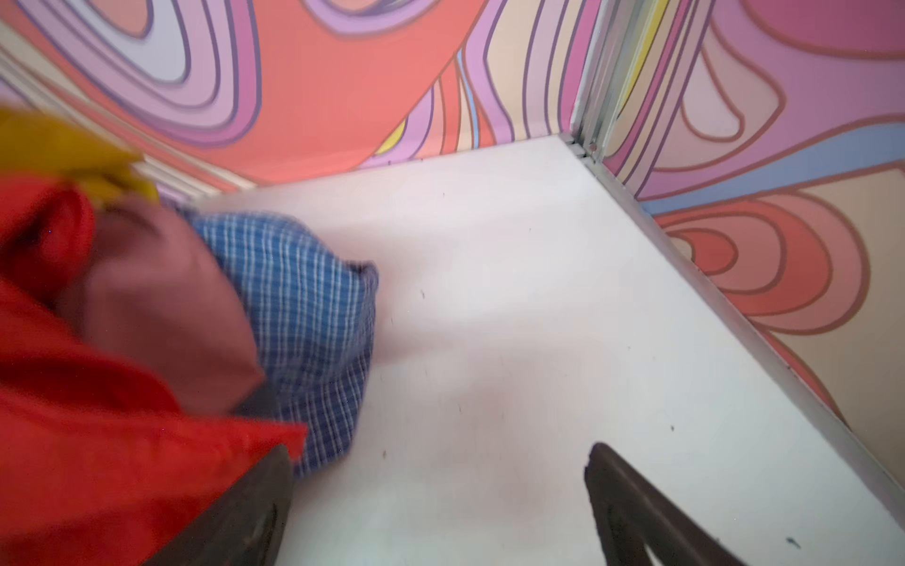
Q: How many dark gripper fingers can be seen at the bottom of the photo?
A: There are two dark gripper fingers.
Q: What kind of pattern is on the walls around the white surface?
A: Colorful swirling, wavy shapes
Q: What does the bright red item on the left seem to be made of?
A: Cloth
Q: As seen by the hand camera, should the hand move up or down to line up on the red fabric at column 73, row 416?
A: Up.
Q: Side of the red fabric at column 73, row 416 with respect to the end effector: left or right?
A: Left.
